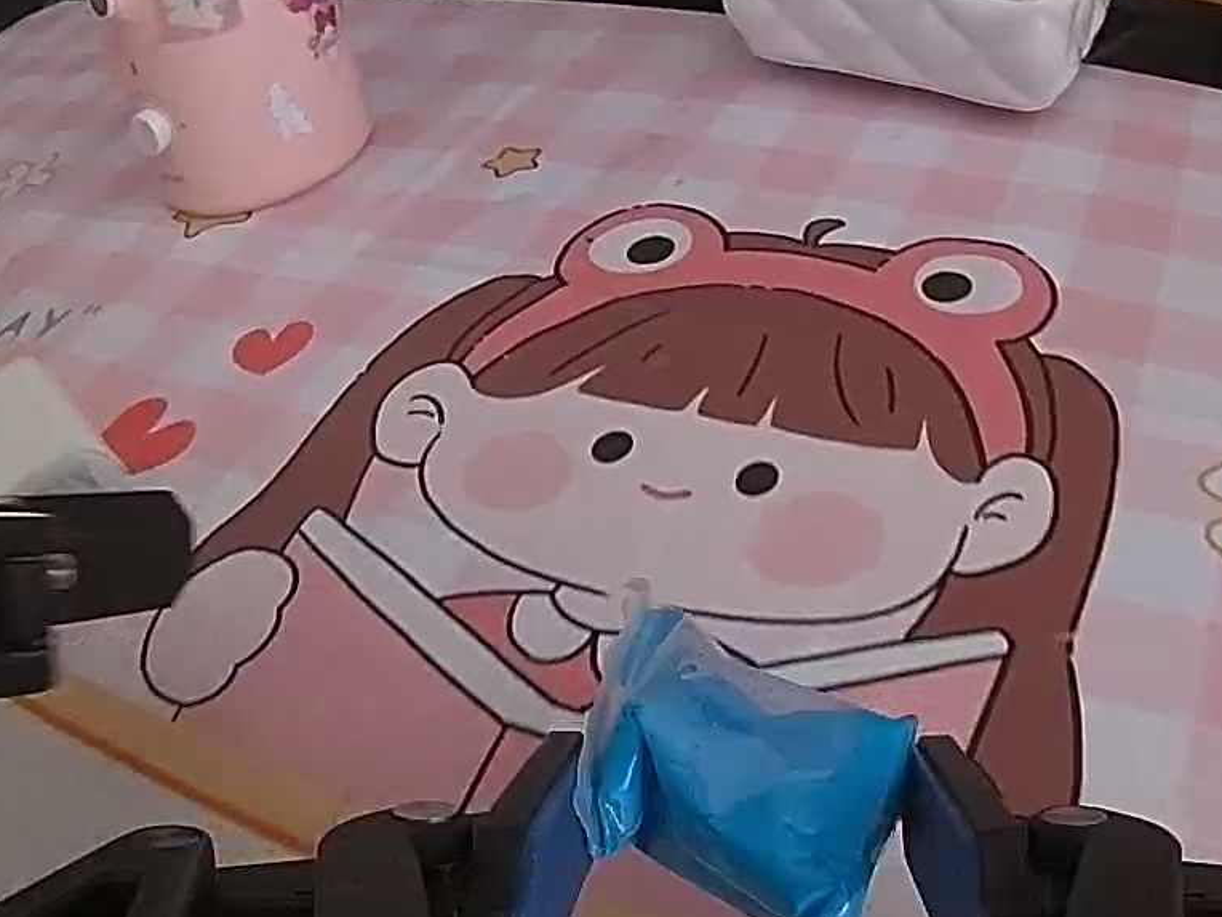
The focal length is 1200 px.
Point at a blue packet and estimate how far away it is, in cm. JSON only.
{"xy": [763, 802], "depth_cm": 12.6}
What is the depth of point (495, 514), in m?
0.264
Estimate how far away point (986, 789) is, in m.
0.116
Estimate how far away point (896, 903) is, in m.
0.190
